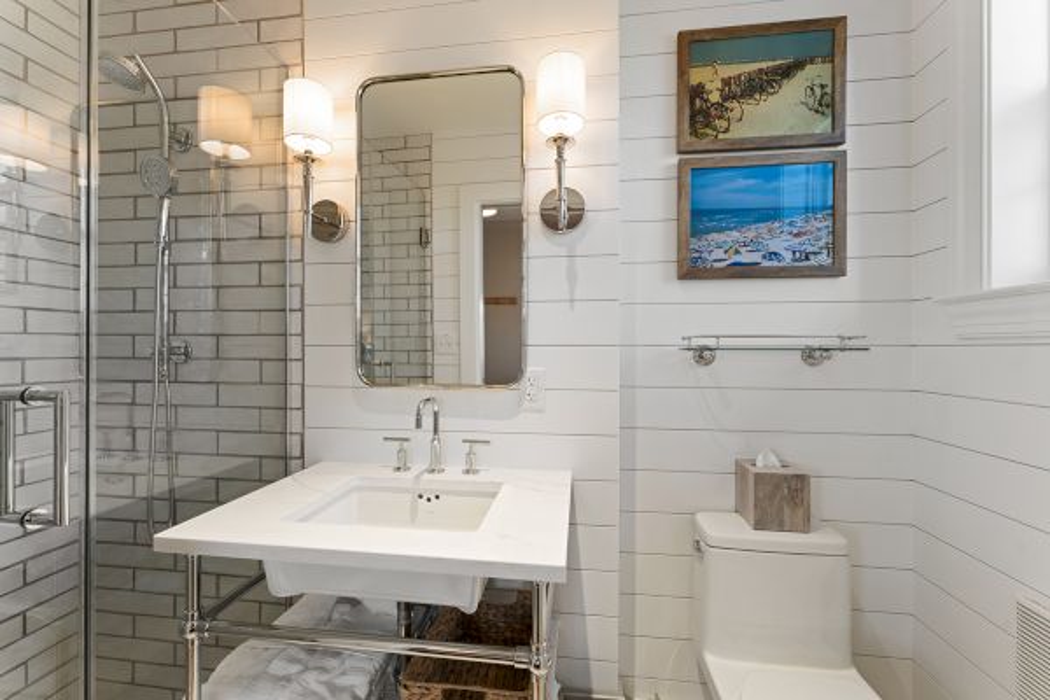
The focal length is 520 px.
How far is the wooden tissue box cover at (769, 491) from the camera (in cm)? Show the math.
Endpoints: (735, 495), (811, 495)
Actual span ~ 22.1 cm
Span in the image = 811 - 735 = 76 px
Distance = focal length * actual span / span in the image = 520 * 22.1 / 76 = 151.2 cm
